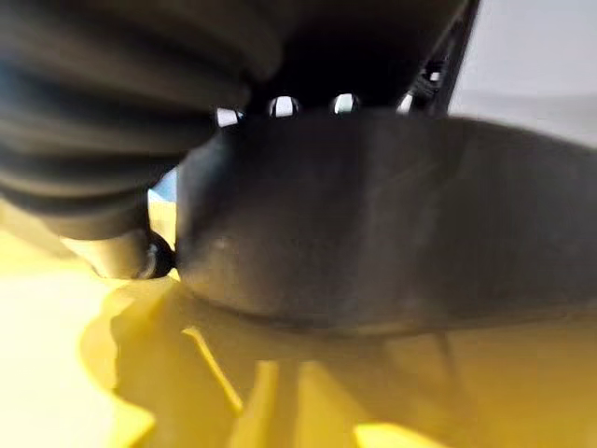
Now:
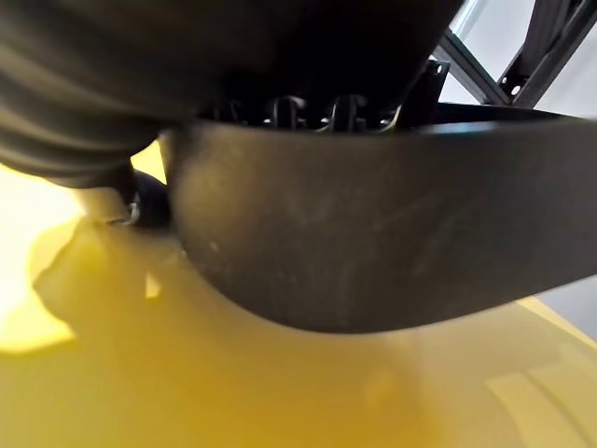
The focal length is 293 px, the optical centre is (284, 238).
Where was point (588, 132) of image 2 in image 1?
on the gripper
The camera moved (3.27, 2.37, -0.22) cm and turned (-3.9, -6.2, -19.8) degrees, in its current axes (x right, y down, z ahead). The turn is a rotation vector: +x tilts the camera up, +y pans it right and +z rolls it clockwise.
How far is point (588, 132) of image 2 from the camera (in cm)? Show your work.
Match in image 1: it moves with the camera, so can't triangulate
Depth by eye ≈ 6.3 cm
